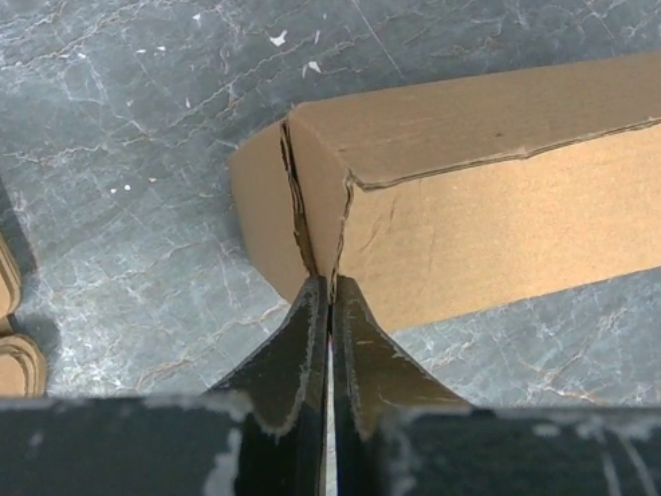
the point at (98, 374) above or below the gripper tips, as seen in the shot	below
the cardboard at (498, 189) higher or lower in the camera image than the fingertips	higher
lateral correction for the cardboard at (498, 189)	right
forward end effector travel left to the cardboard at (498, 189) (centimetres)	2.4
